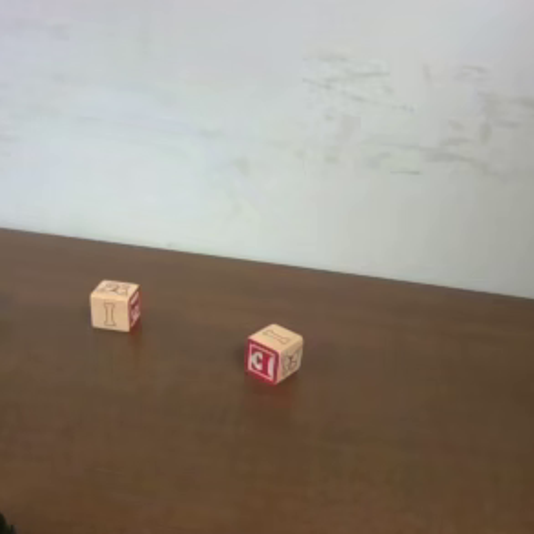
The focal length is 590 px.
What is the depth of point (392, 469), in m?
0.372
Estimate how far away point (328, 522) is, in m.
0.328
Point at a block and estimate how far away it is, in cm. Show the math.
Location: (276, 343)
Endpoints: (271, 381), (278, 325)
Span in the image = √((278 - 271)² + (381 - 325)²) = 56 px
Real span ≈ 4.2 cm
Depth = focal length × real span / span in the image = 590 × 4.2 / 56 = 44.2 cm
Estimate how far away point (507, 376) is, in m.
0.487
